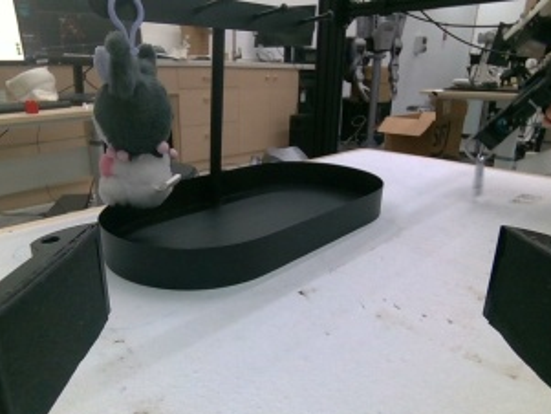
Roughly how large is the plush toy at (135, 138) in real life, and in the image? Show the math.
True size ≈ 12.1 cm
Edges: (128, 43), (140, 206)
Apparent size = √((140 - 128)² + (206 - 43)²) = 163 px
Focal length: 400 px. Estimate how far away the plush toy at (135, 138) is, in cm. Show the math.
Distance from the camera = focal length · true size / apparent size = 400 · 12.1 / 163 = 29.7 cm
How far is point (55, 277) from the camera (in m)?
0.072
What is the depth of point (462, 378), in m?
0.187
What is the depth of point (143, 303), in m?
0.246
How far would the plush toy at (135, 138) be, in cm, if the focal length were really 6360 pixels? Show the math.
Distance from the camera = focal length · true size / apparent size = 6360 · 12.1 / 163 = 472.1 cm
